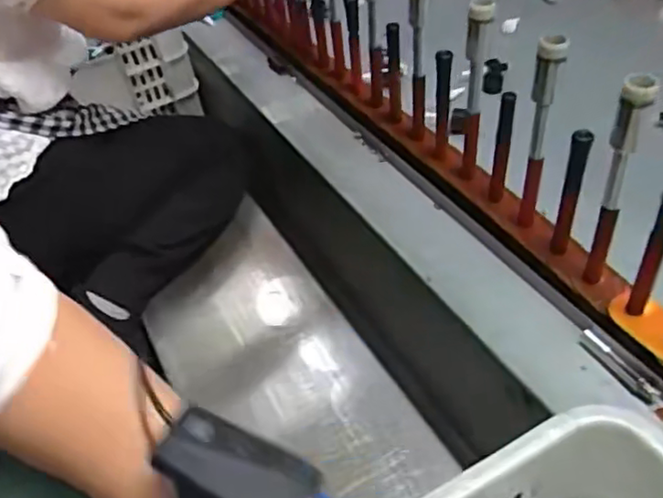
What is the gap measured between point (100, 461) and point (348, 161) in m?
0.610

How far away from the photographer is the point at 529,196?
0.692 metres

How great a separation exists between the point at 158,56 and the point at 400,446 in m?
0.775

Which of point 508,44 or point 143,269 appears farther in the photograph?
point 508,44

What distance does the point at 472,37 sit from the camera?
2.123 feet

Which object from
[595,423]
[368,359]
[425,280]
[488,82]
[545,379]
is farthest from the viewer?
[488,82]

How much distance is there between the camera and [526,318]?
625 millimetres

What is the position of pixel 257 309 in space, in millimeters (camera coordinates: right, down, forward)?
(-108, 89, 920)

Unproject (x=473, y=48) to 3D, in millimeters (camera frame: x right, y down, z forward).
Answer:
(148, -210, 657)

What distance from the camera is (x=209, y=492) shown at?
265 millimetres

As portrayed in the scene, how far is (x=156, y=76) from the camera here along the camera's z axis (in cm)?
112.4

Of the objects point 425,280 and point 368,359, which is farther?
point 368,359

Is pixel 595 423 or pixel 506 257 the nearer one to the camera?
pixel 595 423

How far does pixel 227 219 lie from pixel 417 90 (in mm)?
387

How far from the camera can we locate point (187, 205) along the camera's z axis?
0.989 metres

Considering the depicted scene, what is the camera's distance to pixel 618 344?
584 mm

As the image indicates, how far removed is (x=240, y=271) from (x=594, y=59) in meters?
0.742

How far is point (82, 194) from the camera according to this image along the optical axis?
84.3 cm

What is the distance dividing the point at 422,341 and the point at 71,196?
50.9 centimetres

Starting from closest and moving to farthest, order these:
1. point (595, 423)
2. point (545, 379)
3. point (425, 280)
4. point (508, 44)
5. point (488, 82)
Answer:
point (595, 423) < point (545, 379) < point (425, 280) < point (488, 82) < point (508, 44)

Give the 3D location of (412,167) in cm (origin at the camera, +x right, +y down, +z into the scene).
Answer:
(10.5, -10.4, 81.0)

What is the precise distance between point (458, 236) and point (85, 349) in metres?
0.498

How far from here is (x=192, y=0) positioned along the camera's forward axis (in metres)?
0.794
